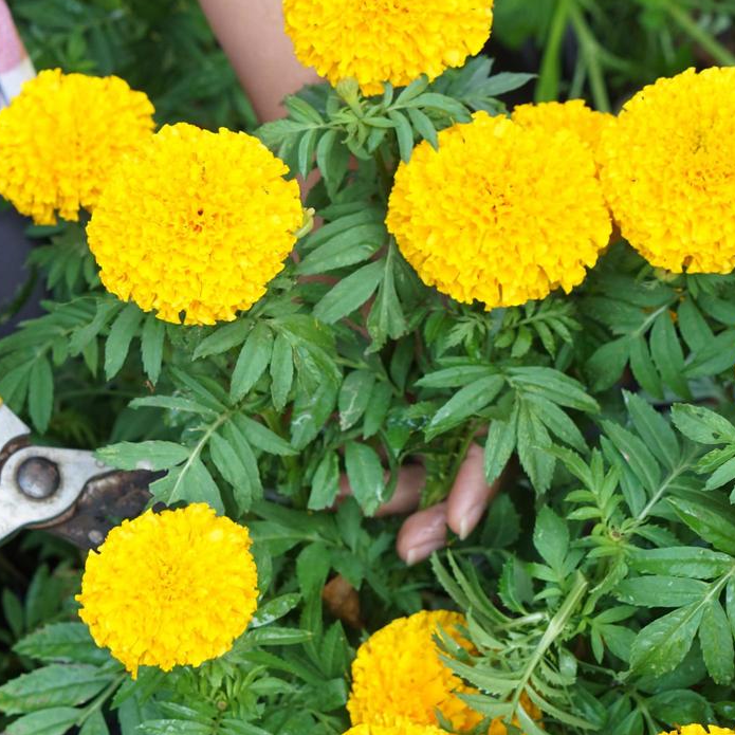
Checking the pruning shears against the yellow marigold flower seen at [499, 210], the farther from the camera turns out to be the pruning shears.
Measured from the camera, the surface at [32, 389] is 0.814 m away.
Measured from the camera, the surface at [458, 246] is 0.705 m away.
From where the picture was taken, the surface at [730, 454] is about 0.722 m away.
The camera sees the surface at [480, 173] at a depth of 0.702 m.
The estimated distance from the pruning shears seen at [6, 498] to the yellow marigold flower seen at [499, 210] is 0.226 m.
